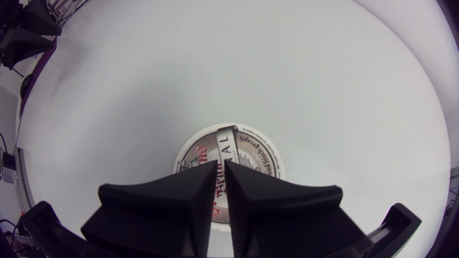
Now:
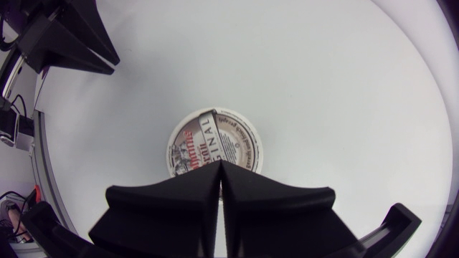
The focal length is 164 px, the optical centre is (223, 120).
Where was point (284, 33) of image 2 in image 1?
[185, 37]
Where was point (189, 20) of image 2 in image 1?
[110, 49]
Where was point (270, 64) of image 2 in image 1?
[164, 72]
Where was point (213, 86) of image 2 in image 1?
[118, 106]
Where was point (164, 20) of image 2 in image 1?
[95, 53]
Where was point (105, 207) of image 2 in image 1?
[66, 223]
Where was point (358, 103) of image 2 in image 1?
[275, 87]
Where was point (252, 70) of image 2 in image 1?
[148, 83]
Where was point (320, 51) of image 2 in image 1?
[223, 43]
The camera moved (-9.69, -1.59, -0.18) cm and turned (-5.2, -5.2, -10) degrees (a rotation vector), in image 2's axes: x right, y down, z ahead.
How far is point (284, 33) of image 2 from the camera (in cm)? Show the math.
Match in image 1: (185, 37)
Lens distortion: too large to triangulate
Depth by eye ≈ 19.2 cm
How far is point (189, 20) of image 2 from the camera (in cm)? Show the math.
Match in image 1: (110, 49)
Lens distortion: too large to triangulate
Depth by eye ≈ 21.9 cm
